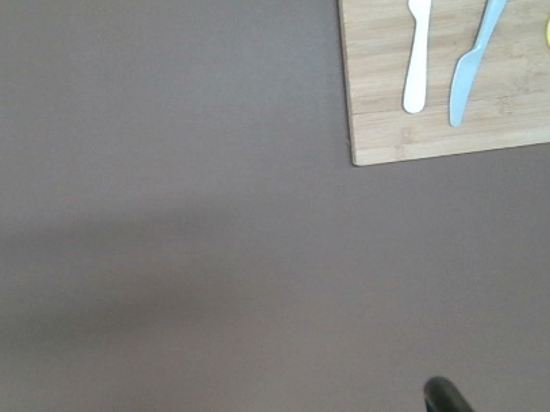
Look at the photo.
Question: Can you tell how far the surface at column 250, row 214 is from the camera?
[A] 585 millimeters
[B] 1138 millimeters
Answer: [A] 585 millimeters

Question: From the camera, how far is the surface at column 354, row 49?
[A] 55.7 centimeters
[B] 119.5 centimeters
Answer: [A] 55.7 centimeters

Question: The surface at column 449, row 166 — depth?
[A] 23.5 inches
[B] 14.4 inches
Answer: [A] 23.5 inches

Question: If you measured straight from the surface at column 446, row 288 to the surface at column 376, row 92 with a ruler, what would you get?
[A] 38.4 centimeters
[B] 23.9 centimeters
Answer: [B] 23.9 centimeters

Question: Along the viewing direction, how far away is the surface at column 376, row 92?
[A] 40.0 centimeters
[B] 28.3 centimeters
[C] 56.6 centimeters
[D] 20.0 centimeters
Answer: [C] 56.6 centimeters

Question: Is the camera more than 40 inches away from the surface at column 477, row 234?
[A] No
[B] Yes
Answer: [A] No

